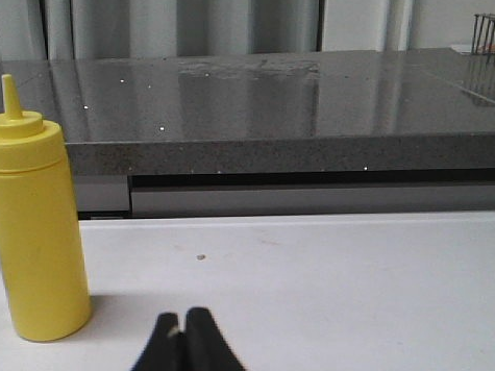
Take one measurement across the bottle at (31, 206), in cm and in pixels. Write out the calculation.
Actual size ≈ 19.8 cm
Opposite edges: (3, 76), (60, 337)
Apparent size = √((60 − 3)² + (337 − 76)²) = 267 px
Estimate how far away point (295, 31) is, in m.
1.110
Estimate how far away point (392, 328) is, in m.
0.401
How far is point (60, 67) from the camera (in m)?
1.017
